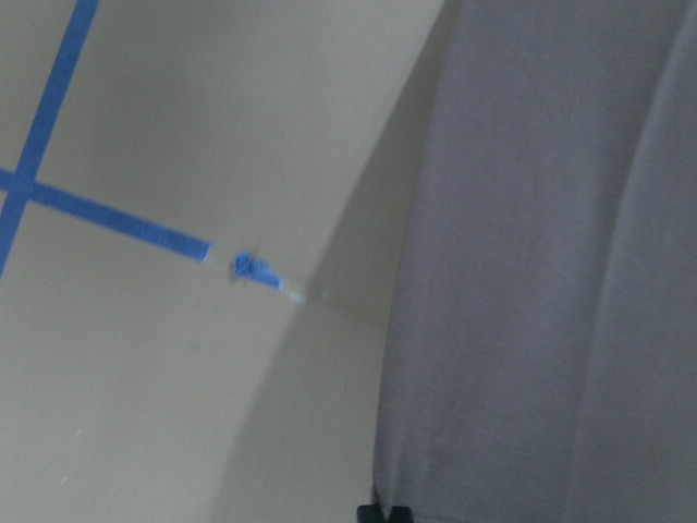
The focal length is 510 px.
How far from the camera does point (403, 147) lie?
9.55 inches

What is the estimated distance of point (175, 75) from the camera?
24.0 cm

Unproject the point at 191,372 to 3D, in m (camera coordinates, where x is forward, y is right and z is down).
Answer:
(0.244, -0.076, 0.052)

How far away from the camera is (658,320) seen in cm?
24.7

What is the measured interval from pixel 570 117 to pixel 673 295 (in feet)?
0.33

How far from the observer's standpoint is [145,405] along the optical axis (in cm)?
24.4

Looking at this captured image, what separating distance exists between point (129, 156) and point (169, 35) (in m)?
0.06

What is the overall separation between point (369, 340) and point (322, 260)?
4.5 centimetres

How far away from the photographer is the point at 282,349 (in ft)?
0.80

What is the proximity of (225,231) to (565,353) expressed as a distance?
6.84 inches

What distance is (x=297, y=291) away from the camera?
244 millimetres

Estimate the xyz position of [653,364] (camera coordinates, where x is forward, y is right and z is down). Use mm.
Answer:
(247, 149, 49)

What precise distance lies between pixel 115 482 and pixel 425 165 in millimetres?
214

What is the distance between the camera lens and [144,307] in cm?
24.3

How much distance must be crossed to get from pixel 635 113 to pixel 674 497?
0.19m

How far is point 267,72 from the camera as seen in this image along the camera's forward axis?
0.24 meters

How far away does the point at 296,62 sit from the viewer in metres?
0.24

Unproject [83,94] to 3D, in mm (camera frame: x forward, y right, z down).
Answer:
(239, -126, -81)
